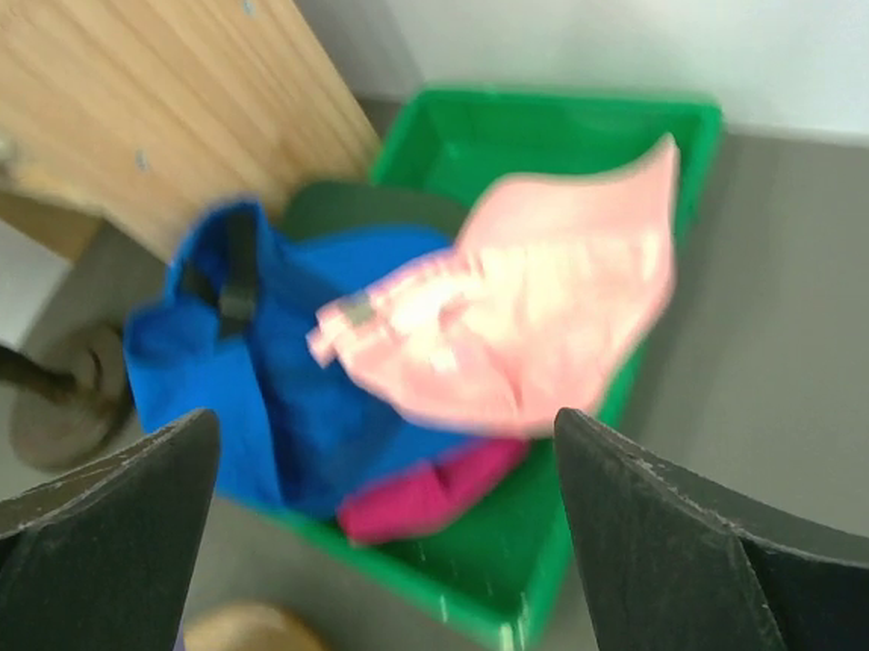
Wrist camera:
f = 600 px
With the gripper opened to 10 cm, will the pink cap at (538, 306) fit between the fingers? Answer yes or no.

No

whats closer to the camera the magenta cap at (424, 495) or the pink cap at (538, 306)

The magenta cap

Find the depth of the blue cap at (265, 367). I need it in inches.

Roughly 15.1 in

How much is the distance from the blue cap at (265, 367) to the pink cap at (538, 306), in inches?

Roughly 7.3 in

